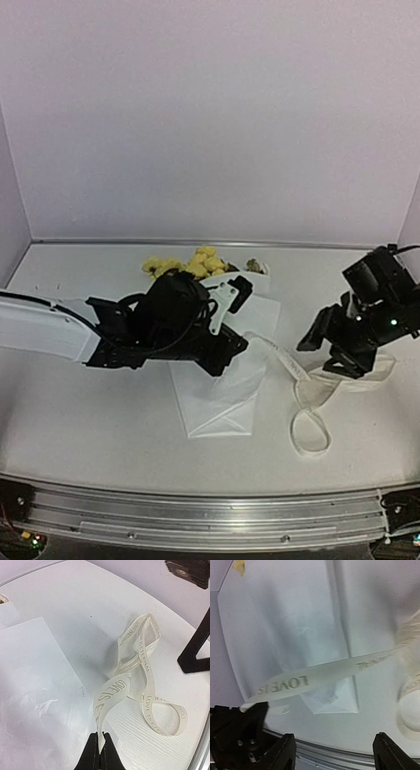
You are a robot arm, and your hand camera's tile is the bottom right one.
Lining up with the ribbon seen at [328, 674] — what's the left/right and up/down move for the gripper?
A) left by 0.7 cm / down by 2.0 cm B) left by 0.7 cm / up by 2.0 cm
B
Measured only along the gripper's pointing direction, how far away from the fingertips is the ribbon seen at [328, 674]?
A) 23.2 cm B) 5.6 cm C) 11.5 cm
B
